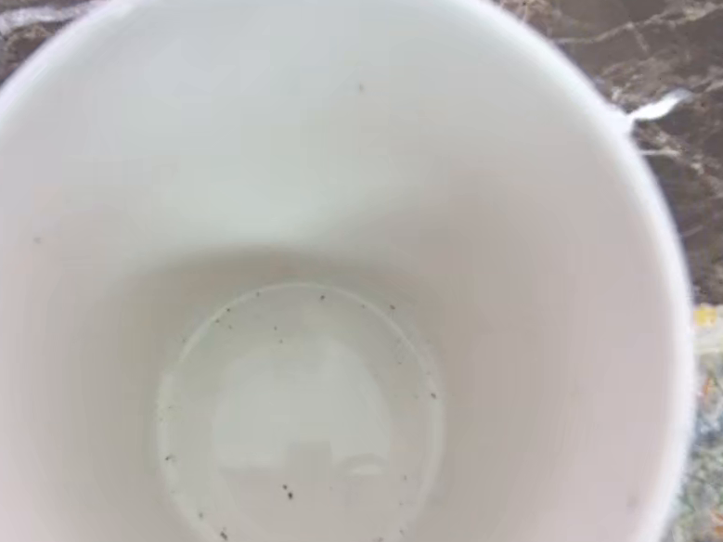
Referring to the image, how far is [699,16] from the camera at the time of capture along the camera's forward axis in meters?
0.199

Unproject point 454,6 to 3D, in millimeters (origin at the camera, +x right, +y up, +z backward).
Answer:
(10, 28, -81)

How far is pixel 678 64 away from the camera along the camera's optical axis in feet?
0.637

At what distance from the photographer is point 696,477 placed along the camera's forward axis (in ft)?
0.503

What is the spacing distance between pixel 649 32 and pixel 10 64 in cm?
17.8

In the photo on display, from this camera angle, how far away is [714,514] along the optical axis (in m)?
0.151

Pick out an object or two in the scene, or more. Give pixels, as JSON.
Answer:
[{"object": "lavender mug", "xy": [297, 367]}]

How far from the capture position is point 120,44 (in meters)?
0.080

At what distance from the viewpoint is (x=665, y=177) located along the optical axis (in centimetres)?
18.3

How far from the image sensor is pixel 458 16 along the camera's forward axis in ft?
0.268

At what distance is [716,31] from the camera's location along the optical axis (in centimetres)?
19.8

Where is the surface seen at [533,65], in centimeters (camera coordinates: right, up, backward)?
(1.9, 2.1, -8.0)
